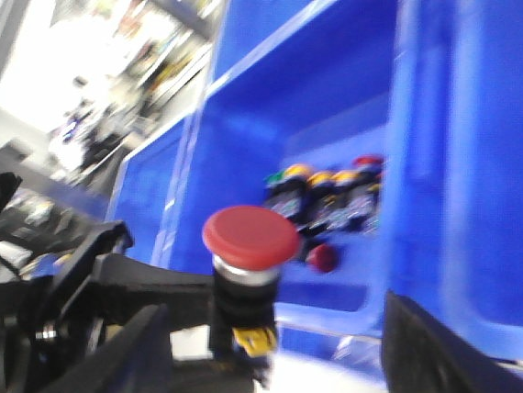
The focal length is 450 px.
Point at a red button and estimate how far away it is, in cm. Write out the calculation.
Pixel: (252, 238)
Edge pixels: (203, 238), (298, 238)
Apparent size = 298 − 203 = 95 px
True size ≈ 3.7 cm
Depth = focal length × true size / apparent size = 450 × 3.7 / 95 = 17.5 cm
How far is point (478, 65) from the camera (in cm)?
27.7
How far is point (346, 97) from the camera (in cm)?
62.0
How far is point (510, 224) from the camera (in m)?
0.266
